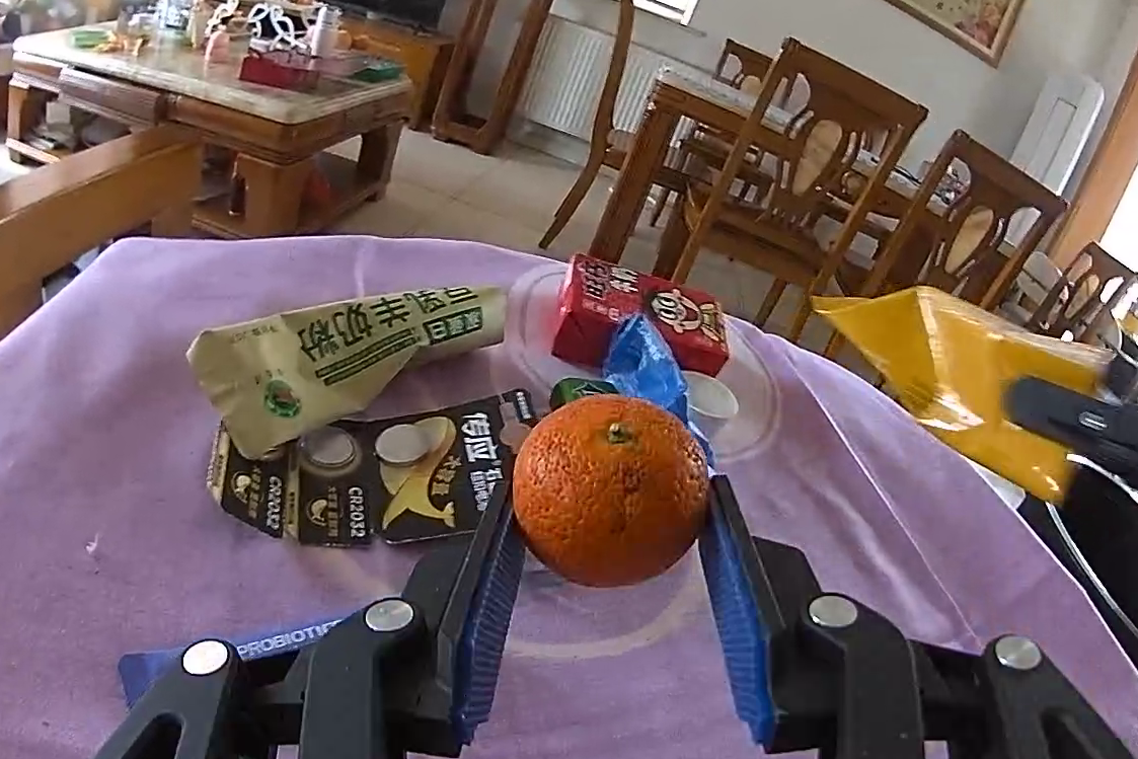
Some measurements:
Where the orange at x=612, y=483 is the reference, is the yellow wrapper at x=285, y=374 right or left of it in the photo? -> left
If the yellow wrapper stays put, does the orange at x=612, y=483 need a nudge closer to the camera or farther from the camera to meet it? -> farther
Looking at the gripper camera image, is the orange at x=612, y=483 wider than 8 cm? -> nope
